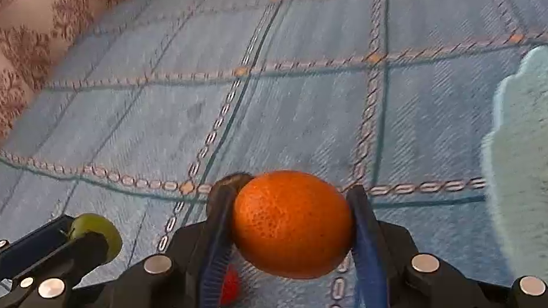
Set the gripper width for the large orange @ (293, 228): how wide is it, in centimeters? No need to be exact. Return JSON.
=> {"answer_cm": 3}
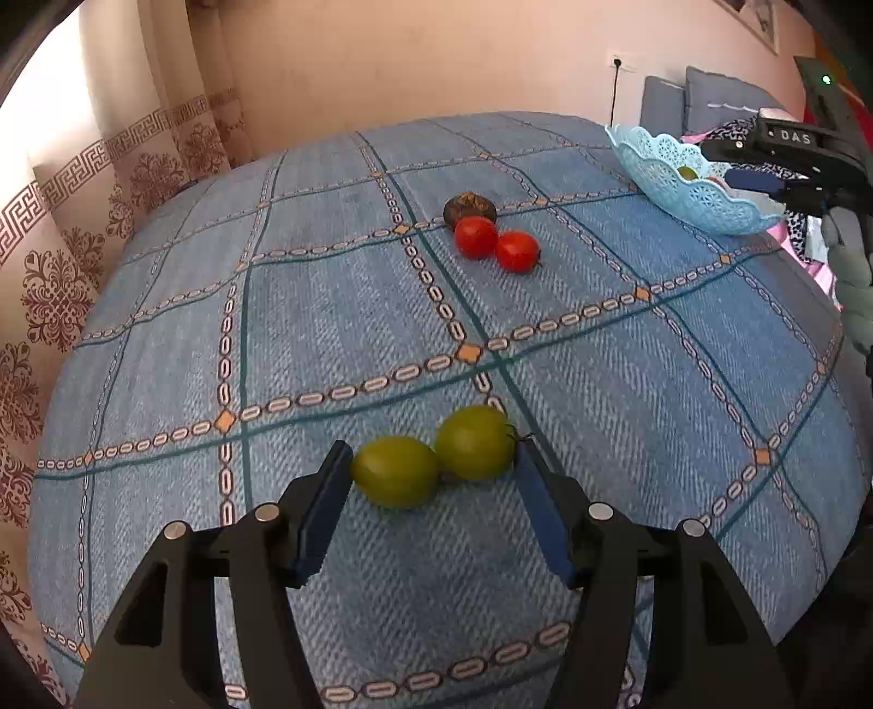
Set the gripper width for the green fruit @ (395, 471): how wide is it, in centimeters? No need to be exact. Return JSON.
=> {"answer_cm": 3}
